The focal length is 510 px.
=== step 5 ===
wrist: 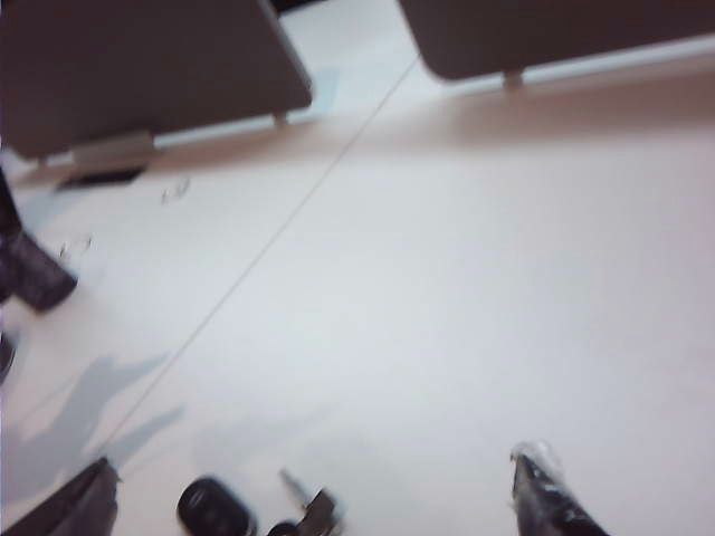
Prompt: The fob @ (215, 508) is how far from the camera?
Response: approximately 13.1 in

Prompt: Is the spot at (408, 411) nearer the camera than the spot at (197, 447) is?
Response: yep

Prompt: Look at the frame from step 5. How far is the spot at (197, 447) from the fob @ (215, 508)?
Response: approximately 3.0 in

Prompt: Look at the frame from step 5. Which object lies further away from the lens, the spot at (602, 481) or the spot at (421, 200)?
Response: the spot at (421, 200)

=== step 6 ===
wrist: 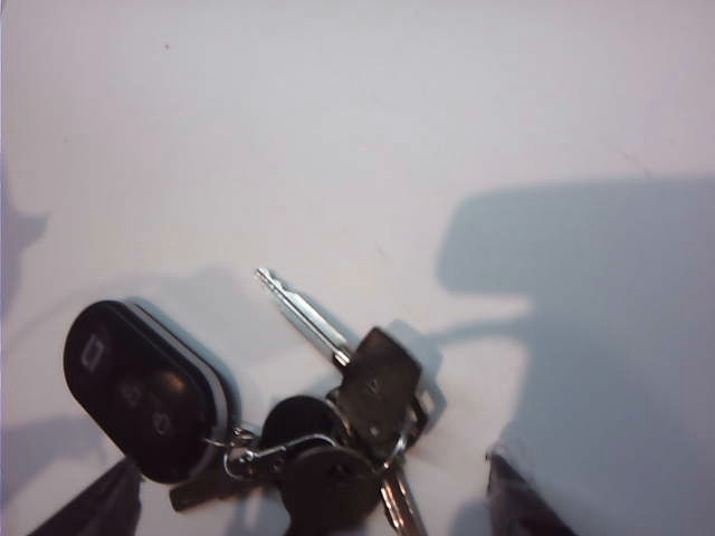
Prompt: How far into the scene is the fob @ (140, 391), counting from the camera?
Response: approximately 5.9 in

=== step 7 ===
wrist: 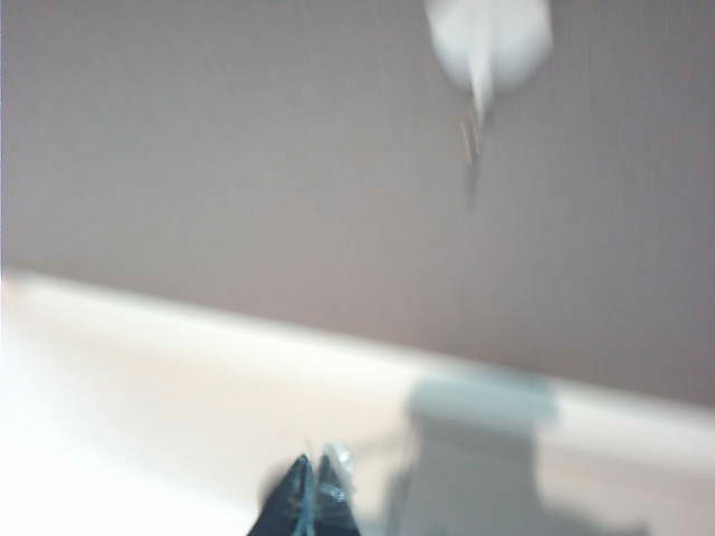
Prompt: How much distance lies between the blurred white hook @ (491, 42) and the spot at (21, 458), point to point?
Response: approximately 13.8 in

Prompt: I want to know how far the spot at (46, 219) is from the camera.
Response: approximately 11.2 in

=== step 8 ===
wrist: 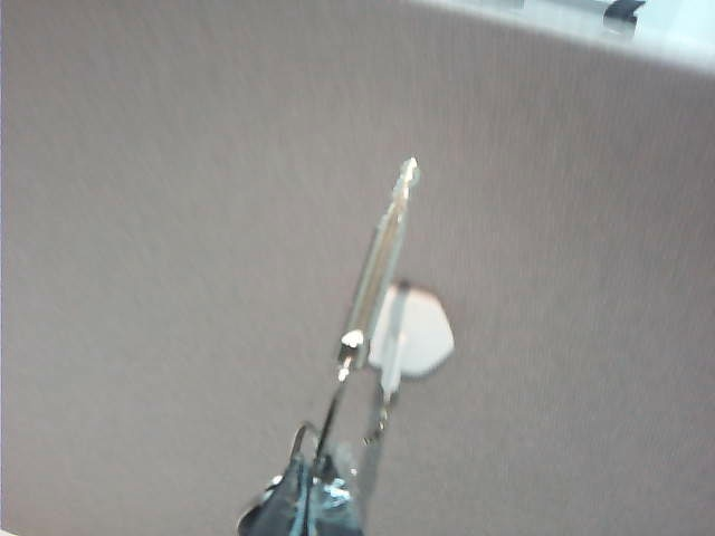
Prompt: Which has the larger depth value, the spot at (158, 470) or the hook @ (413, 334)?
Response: the spot at (158, 470)

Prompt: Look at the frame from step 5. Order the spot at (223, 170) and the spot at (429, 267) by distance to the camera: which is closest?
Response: the spot at (429, 267)

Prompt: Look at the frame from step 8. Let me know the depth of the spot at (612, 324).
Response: approximately 5.5 in

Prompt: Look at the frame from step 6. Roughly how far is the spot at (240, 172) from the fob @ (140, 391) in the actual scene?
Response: approximately 2.9 in

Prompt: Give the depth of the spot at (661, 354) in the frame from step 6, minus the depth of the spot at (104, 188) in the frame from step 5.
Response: -36.1 in

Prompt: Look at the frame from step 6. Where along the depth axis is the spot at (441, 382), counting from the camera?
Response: approximately 4.9 in

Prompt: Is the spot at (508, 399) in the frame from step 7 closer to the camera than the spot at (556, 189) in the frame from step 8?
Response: nope

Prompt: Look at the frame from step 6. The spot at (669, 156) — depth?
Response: approximately 4.3 in

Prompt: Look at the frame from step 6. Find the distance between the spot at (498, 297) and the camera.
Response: approximately 4.8 in

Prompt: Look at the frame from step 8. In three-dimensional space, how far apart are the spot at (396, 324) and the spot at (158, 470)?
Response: approximately 5.5 in

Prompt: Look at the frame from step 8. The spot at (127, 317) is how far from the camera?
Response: approximately 7.2 in

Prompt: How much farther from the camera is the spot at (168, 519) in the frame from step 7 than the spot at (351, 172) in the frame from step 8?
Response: 6.1 in

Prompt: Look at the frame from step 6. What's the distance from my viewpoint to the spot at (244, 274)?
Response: approximately 6.1 in

